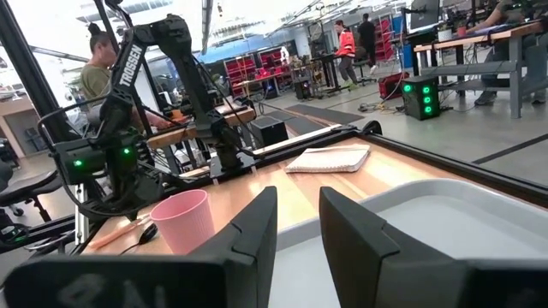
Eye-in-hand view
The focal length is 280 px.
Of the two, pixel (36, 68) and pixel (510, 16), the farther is pixel (510, 16).
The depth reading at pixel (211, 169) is 0.78 m.
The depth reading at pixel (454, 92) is 3.69 m.
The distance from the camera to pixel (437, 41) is 2.92 m.
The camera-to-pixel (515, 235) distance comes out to 0.31 m.
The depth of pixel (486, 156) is 2.24 m.
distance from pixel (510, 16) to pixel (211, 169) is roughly 3.24 m
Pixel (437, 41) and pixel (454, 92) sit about 1.10 m from each other.
